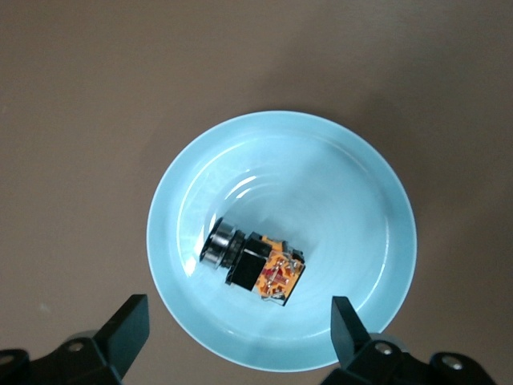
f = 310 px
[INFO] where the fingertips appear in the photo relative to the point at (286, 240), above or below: below
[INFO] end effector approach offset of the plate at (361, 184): 6 cm
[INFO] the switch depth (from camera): 20 cm
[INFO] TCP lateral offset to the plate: right by 8 cm
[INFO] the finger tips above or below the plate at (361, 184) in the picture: below
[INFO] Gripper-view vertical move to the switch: up
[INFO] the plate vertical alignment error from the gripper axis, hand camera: up by 7 cm
